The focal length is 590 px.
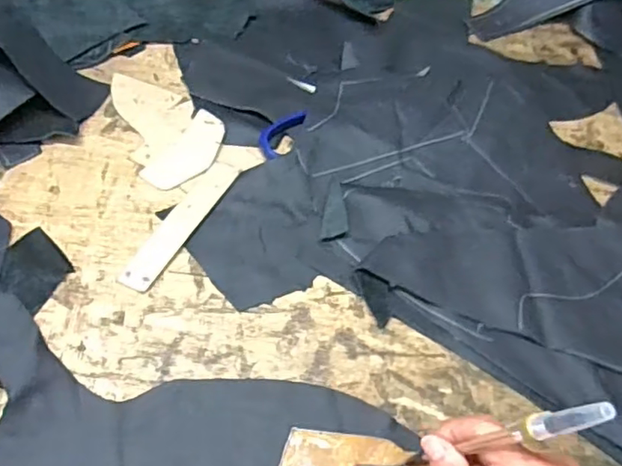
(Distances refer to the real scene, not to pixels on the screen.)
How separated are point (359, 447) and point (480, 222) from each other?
0.682 feet

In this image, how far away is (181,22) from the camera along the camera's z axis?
0.57m

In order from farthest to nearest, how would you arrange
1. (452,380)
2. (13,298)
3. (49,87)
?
(49,87), (452,380), (13,298)

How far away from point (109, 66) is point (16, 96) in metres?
0.10

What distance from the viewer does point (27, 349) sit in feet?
1.18

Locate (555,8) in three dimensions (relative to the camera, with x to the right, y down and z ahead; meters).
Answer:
(0.233, -0.218, 0.633)

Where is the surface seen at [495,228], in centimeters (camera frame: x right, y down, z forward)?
(14.0, -0.2, 48.6)

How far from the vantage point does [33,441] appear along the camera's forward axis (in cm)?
33.4

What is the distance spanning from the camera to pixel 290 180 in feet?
1.59

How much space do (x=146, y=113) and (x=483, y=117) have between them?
0.962 ft

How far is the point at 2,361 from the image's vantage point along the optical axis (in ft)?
1.15

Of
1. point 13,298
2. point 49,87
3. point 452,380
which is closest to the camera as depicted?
point 13,298

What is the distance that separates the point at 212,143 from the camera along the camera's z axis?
49.3 cm

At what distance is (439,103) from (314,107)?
0.11 m

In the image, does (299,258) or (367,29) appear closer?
(299,258)

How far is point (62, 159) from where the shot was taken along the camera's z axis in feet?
1.54

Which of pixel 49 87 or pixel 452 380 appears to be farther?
pixel 49 87

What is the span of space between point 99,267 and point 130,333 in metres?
0.06

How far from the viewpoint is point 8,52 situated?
44.4 centimetres

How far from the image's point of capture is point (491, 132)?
0.54m

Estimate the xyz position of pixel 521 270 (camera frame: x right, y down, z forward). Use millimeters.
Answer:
(155, 30, 470)

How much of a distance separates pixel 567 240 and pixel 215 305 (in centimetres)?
27.8
